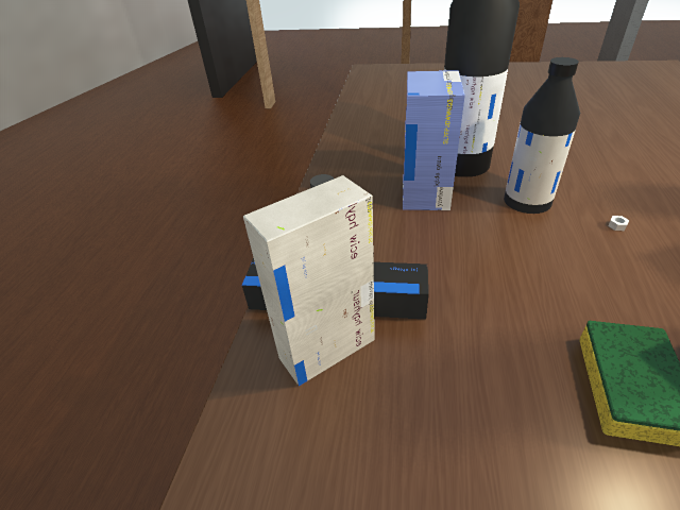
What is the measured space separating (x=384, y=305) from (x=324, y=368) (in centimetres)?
9.2

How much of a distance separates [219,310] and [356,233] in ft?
4.007

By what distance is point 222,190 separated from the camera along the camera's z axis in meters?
2.069

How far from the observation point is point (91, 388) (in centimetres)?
126.6

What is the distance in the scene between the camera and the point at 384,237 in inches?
22.79

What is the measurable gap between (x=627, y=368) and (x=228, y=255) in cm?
149.1

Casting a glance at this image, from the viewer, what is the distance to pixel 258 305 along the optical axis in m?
0.486

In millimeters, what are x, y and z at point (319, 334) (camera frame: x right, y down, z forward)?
(-19, 71, 388)

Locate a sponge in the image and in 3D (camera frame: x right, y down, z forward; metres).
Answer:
[633, 380], at (0.249, 0.107, 0.364)

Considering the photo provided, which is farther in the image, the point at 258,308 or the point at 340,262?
the point at 258,308

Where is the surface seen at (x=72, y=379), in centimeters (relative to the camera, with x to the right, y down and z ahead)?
(-80.4, 37.5, 129.3)

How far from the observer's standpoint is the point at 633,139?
2.431 ft

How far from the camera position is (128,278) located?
5.331 feet

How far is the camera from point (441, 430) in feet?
1.219

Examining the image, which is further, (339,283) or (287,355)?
(287,355)

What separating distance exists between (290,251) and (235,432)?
0.183 m

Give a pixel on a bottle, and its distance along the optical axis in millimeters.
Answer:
[544,140], 530 millimeters

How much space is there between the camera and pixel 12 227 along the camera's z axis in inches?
76.24

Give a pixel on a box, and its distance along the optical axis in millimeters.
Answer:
(431, 138), 548 millimeters

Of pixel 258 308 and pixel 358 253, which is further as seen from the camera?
pixel 258 308
